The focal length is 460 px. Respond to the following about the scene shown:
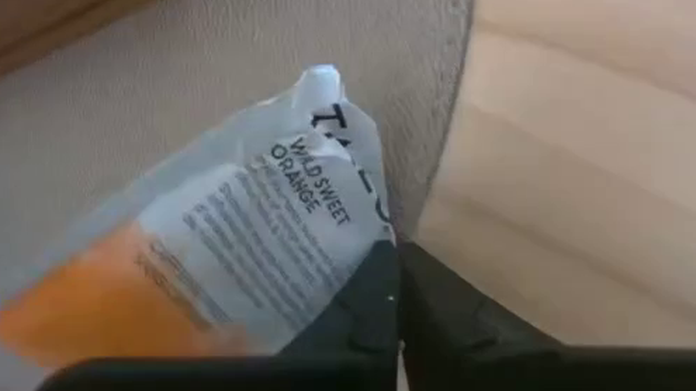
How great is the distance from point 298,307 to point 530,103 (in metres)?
0.07

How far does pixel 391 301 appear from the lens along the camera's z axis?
0.243ft

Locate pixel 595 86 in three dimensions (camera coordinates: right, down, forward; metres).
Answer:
(0.050, -0.022, 0.089)

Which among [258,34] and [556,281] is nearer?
[556,281]

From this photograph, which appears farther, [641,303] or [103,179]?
[103,179]

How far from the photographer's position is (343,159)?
0.333ft

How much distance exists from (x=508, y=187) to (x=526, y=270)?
0.02 metres

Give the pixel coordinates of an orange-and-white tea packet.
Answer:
(220, 252)

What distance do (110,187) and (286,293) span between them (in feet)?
0.26

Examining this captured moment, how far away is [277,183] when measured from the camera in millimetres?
100

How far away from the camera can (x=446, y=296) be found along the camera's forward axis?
3.00 inches

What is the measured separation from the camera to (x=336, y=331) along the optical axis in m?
0.06

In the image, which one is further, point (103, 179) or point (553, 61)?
point (103, 179)

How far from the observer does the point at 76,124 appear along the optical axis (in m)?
0.15

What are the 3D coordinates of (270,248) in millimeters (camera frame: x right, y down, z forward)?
(-17, 12, 104)

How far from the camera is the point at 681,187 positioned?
0.280 feet

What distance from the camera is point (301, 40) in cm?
11.3

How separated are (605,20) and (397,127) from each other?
0.05m
